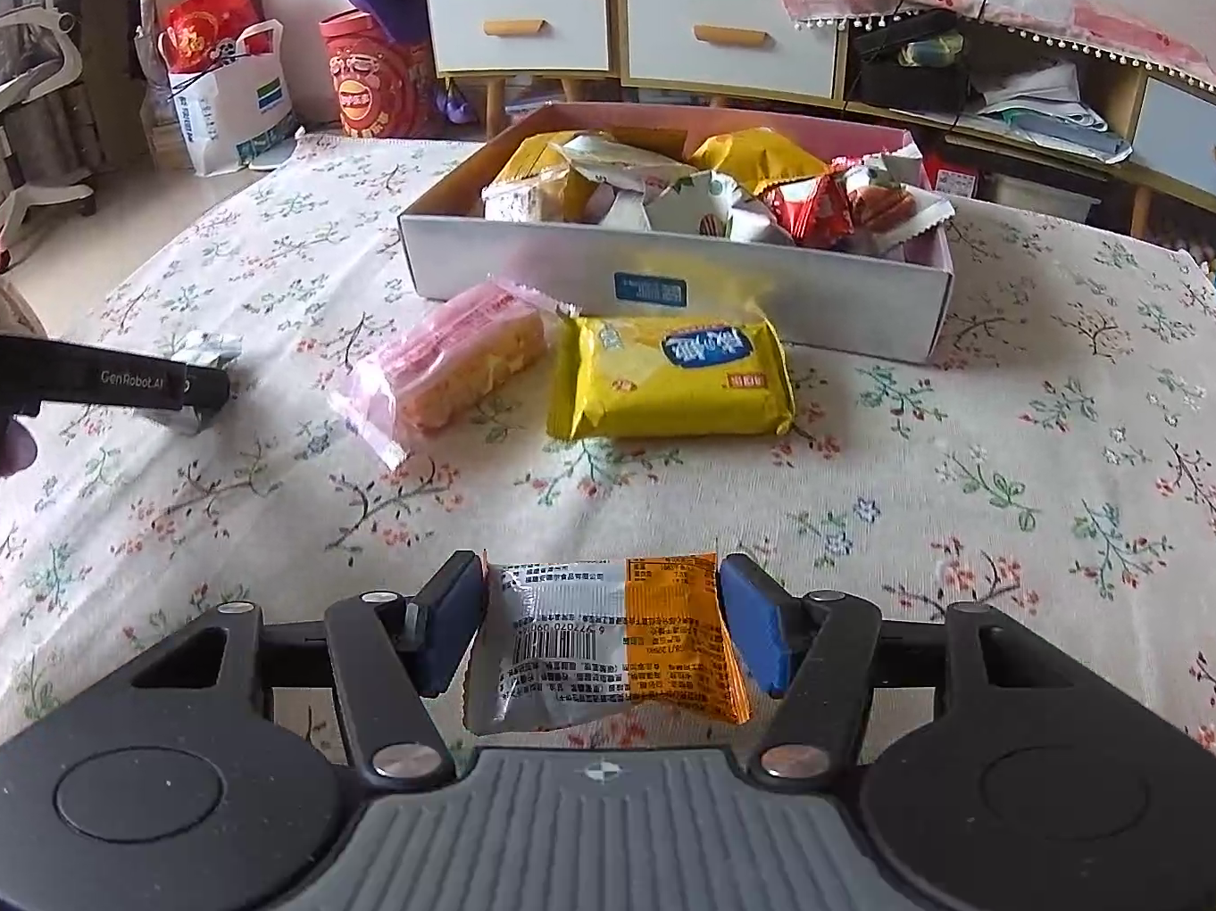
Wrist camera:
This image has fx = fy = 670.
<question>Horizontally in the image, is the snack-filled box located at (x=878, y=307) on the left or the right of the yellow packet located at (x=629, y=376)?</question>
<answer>Right.</answer>
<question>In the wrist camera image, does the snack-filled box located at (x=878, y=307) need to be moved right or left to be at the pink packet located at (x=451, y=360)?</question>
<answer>Left.</answer>
